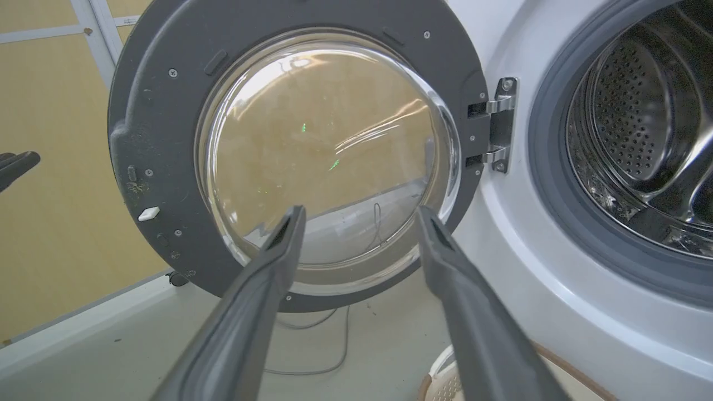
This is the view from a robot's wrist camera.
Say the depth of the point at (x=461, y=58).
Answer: 32.5 centimetres from the camera.
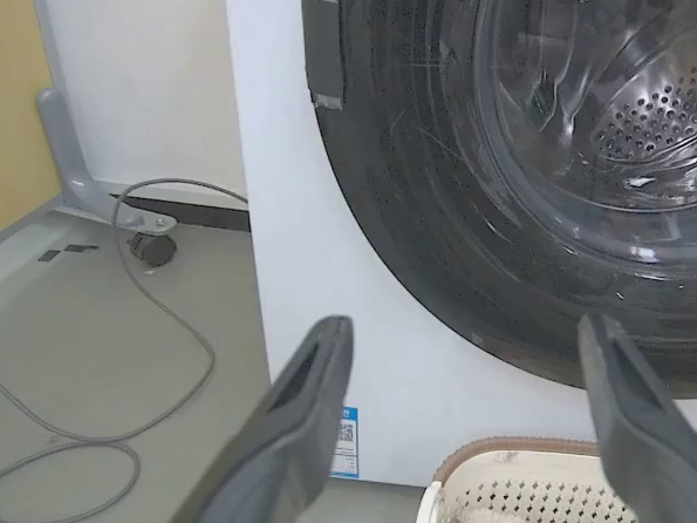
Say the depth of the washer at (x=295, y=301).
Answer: 49.0 centimetres from the camera.
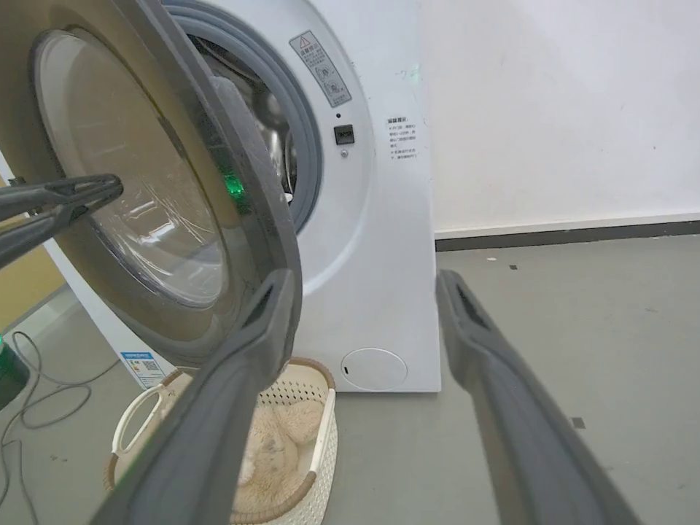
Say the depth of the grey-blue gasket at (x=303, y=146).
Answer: 43.0 centimetres from the camera.
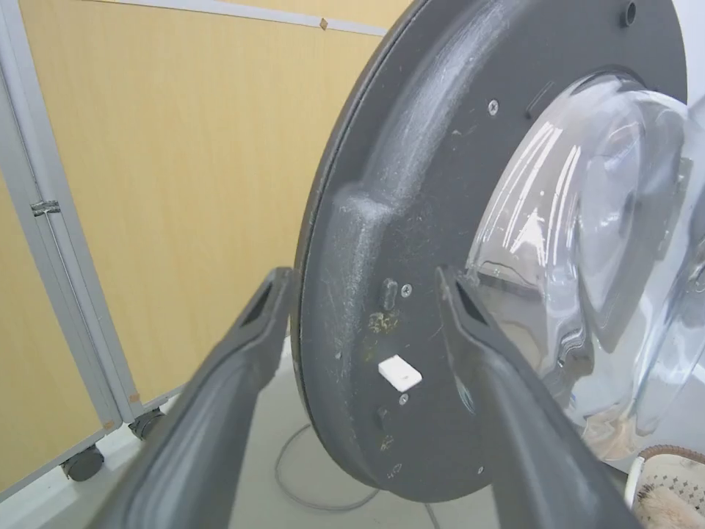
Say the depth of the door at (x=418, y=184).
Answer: 16.9 centimetres from the camera.
